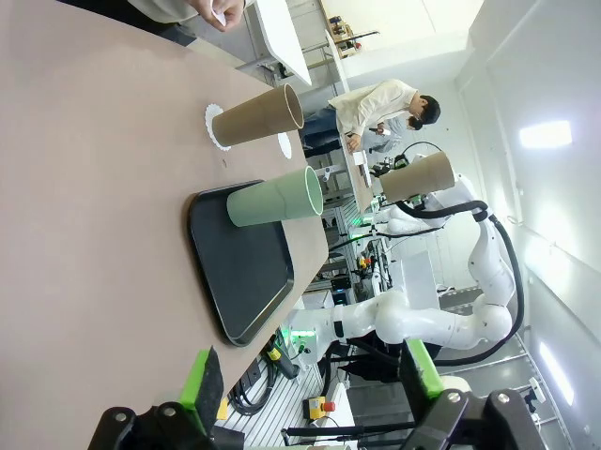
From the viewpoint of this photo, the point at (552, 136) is 2400 millimeters away.
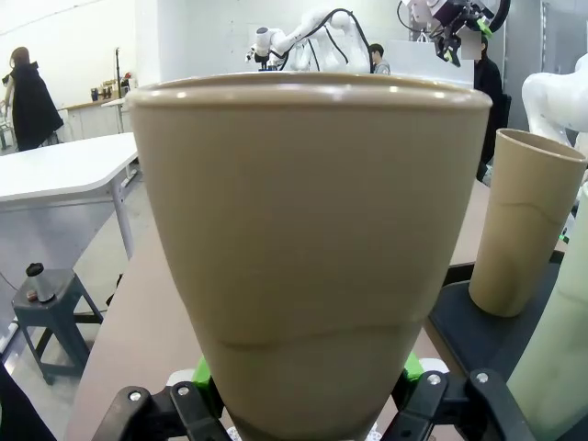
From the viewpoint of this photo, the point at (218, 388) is 95 millimeters away.
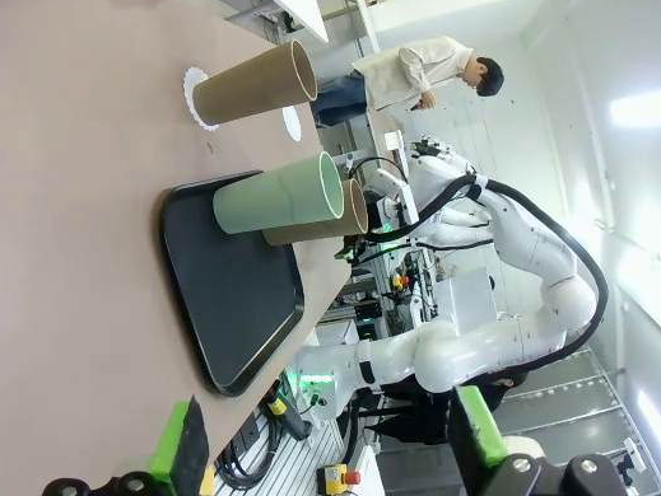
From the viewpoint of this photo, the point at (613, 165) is 3435 millimeters away.
